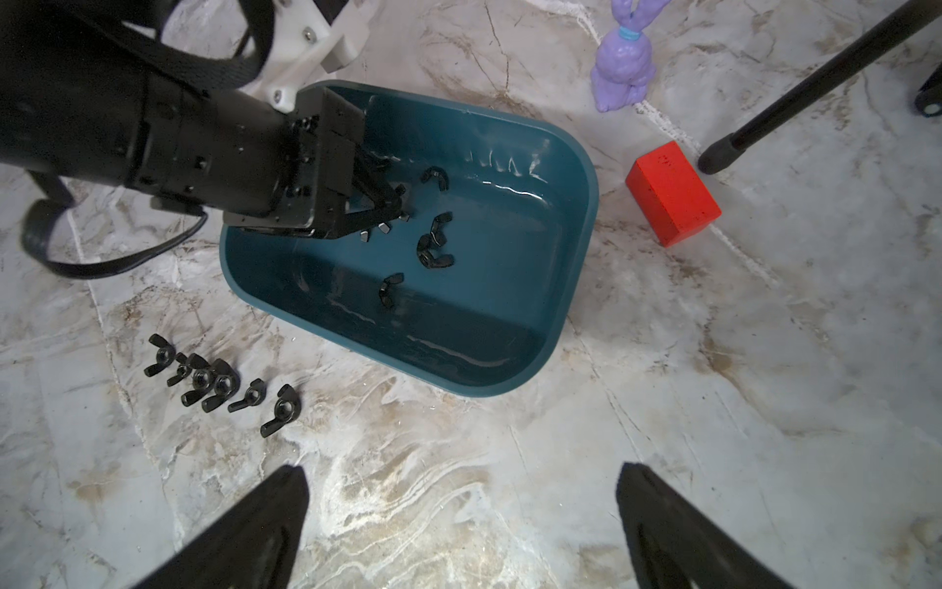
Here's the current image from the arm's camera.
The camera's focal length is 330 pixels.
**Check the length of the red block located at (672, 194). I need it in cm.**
close to 6.0cm

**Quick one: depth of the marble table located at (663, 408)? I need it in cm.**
I'd say 22.0cm.

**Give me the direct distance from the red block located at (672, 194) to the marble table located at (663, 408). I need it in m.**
0.133m

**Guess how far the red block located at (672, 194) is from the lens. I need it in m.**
The camera is 0.219m from the red block located at (672, 194).

